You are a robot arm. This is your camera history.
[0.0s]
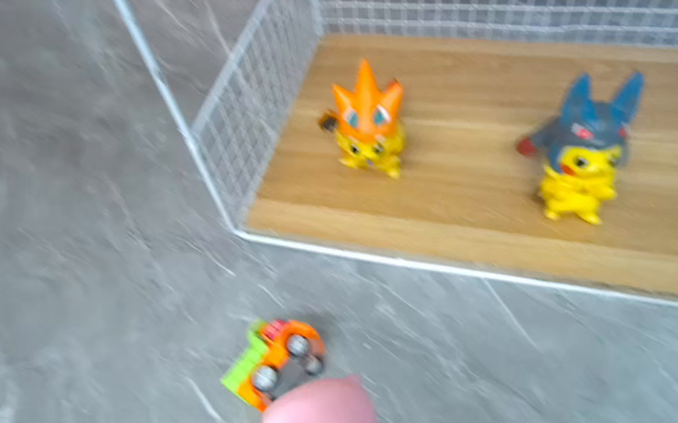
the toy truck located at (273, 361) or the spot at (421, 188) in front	the toy truck located at (273, 361)
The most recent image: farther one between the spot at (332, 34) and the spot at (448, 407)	the spot at (332, 34)
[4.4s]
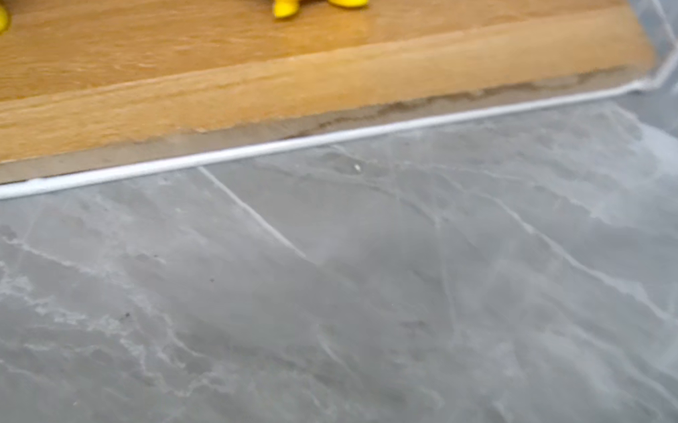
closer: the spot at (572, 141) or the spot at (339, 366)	the spot at (339, 366)
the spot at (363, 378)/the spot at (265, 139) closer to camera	the spot at (363, 378)
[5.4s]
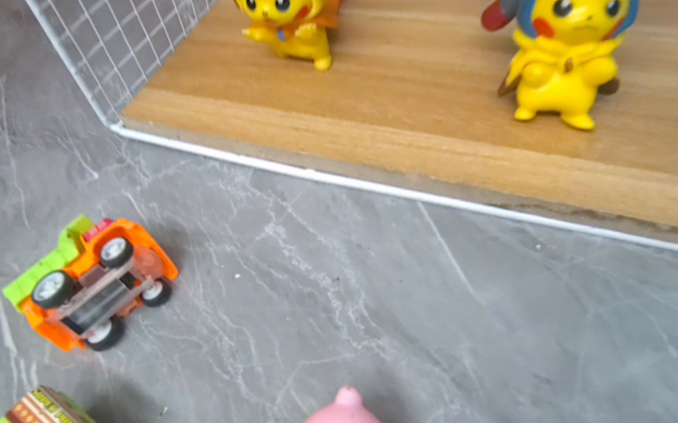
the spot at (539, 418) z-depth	13.0 centimeters
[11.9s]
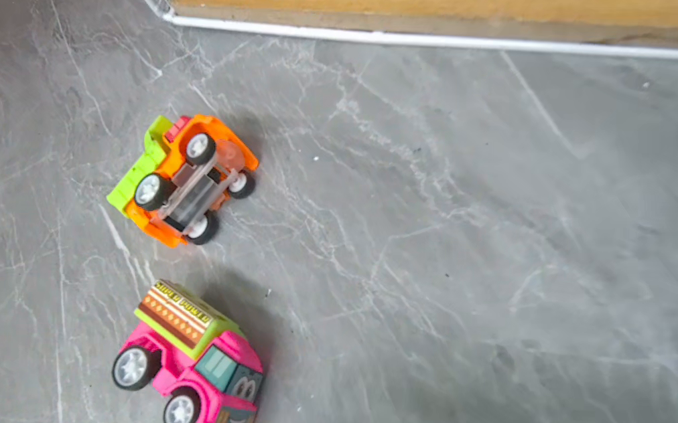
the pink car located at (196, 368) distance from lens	13.2 centimeters
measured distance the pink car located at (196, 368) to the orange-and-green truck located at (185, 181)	6.5 centimeters
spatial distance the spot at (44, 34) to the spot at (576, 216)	28.9 centimeters
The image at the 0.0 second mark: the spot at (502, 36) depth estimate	37.3 centimeters
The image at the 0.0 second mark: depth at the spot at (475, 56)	35.5 centimeters
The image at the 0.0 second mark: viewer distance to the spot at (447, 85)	34.1 centimeters
